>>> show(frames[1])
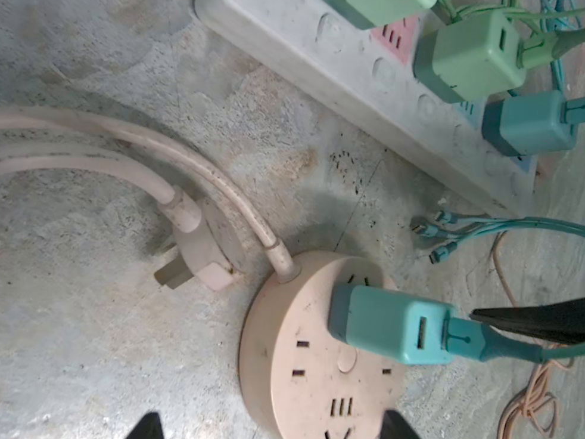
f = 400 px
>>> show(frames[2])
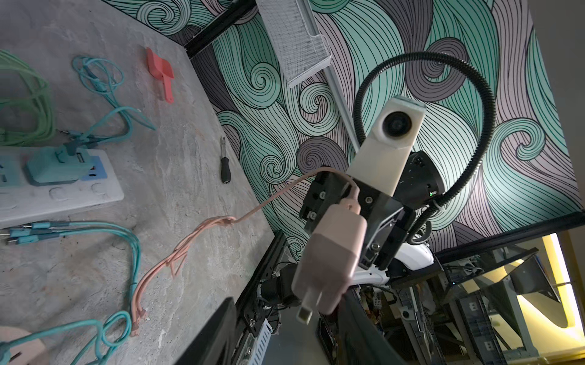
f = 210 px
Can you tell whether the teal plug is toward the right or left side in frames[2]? left
